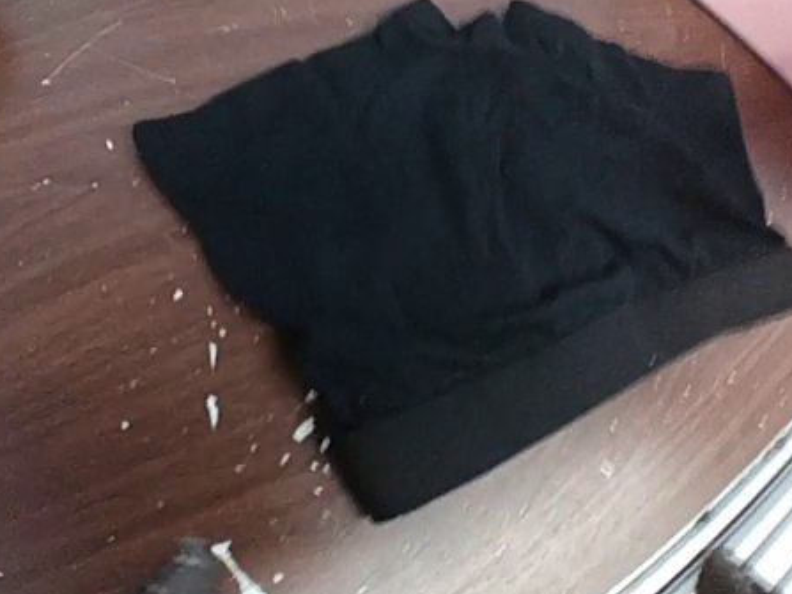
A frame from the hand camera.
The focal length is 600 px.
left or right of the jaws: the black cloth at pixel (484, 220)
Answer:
Right, no doubt.
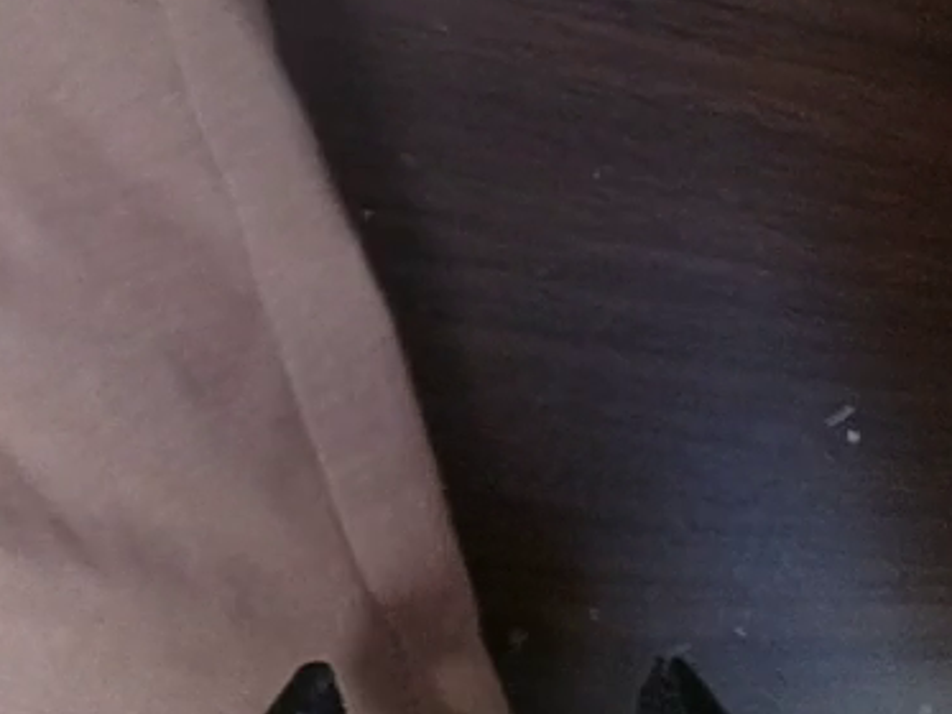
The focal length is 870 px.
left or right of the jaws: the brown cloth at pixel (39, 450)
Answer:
Left, no doubt.
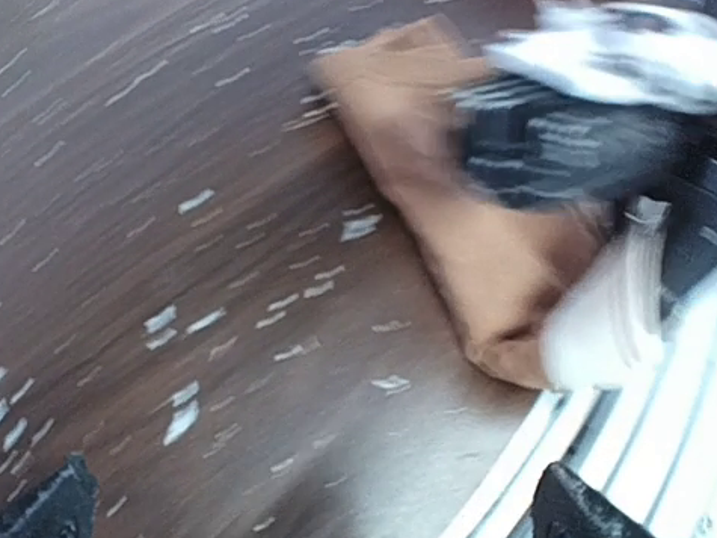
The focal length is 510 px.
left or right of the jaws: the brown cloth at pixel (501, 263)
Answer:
Right, no doubt.
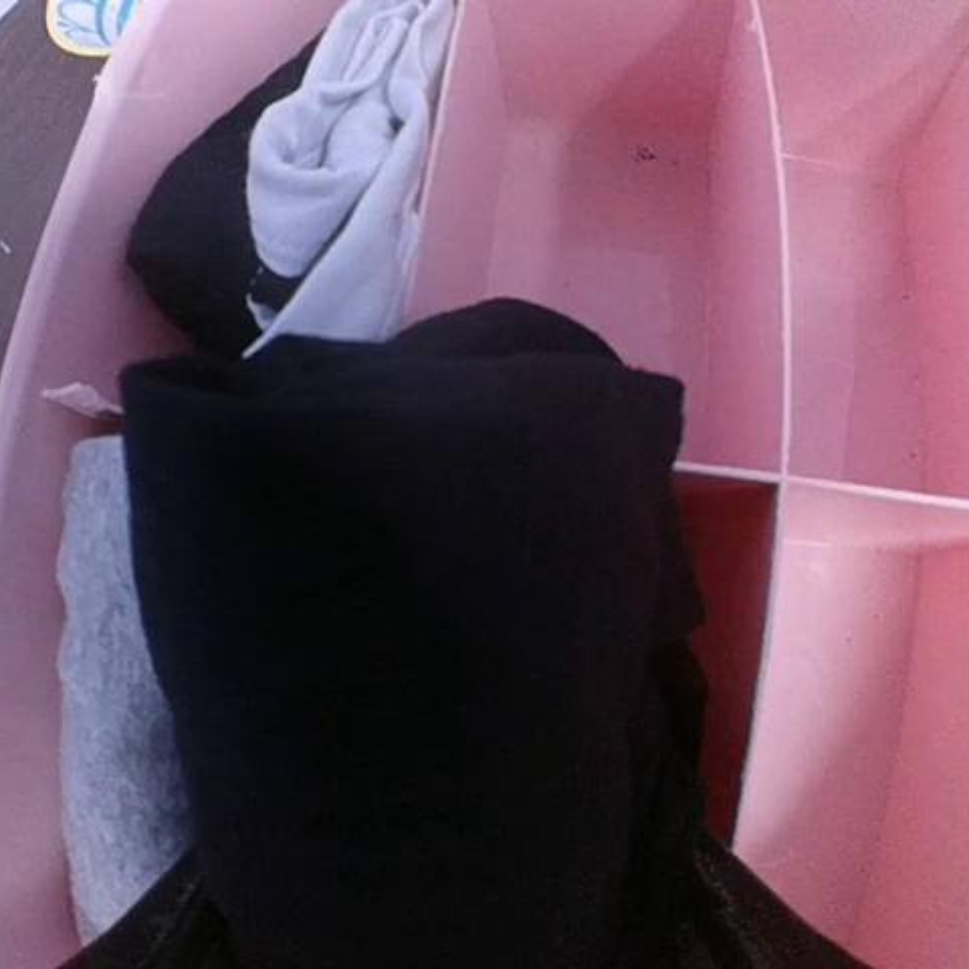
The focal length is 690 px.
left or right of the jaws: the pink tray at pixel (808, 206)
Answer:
Right, no doubt.
